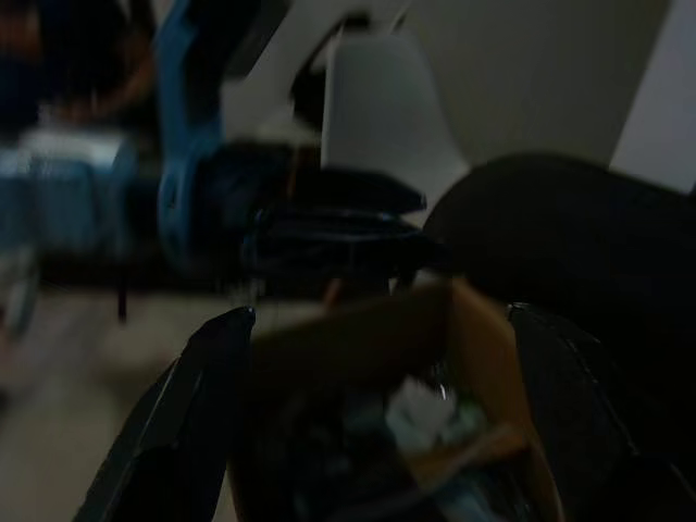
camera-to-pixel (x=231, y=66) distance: 15.5 cm.
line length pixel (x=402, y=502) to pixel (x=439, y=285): 24.1 cm.
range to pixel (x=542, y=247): 48.1 cm.
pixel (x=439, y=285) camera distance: 51.9 cm.
